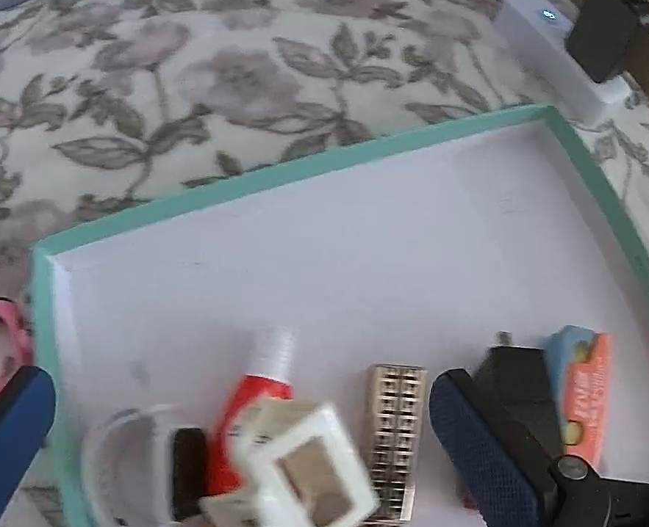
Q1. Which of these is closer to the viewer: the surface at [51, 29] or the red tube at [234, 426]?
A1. Pretty sure it's the red tube at [234, 426].

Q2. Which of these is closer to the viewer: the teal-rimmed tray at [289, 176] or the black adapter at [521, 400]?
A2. Pretty sure it's the black adapter.

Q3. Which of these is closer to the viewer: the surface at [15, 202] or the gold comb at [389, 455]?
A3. Pretty sure it's the gold comb at [389, 455].

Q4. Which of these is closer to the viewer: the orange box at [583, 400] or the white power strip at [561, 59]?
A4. Pretty sure it's the orange box.

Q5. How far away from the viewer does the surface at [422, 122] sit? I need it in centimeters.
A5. Maybe 25.2 centimeters.

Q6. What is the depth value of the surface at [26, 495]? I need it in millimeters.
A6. Its depth is about 152 millimeters.

